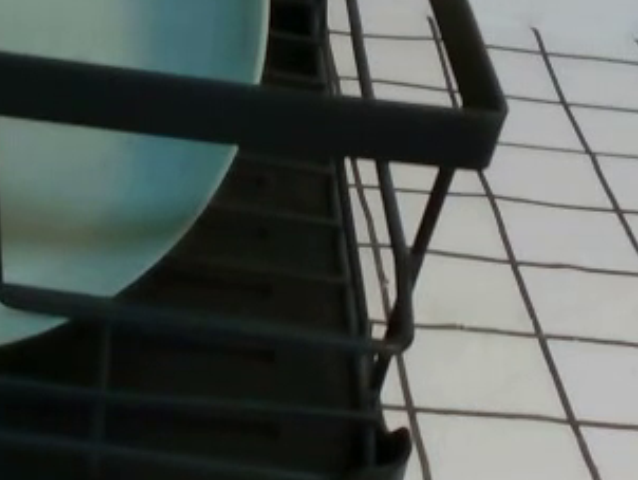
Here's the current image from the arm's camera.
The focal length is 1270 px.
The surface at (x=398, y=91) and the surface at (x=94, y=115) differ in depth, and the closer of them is the surface at (x=94, y=115).
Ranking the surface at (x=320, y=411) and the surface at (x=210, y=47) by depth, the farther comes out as the surface at (x=320, y=411).
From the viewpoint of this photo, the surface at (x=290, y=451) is 11.2 in away.
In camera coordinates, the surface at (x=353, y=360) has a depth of 12.2 in.
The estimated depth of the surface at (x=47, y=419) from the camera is 10.9 in.
